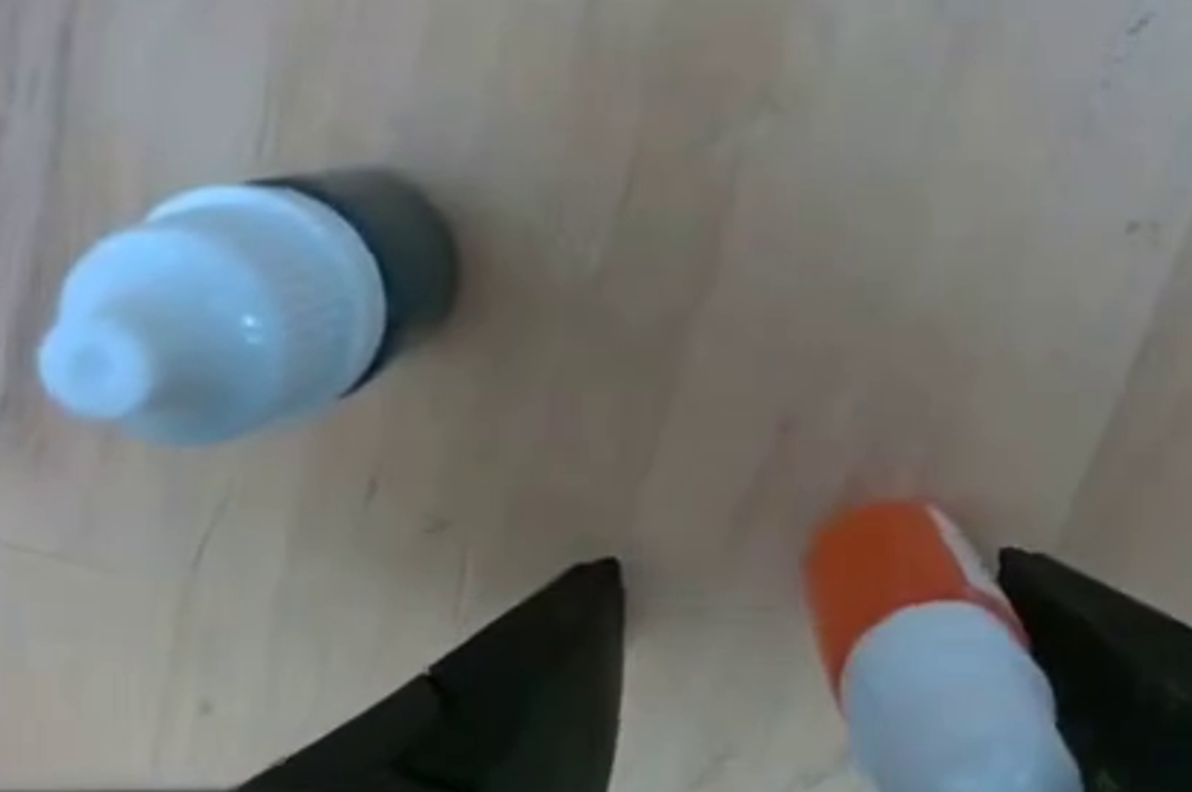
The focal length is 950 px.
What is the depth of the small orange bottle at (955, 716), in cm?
7.5
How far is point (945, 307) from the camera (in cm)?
9.6
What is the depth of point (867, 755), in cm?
7.6
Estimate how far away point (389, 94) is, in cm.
8.9
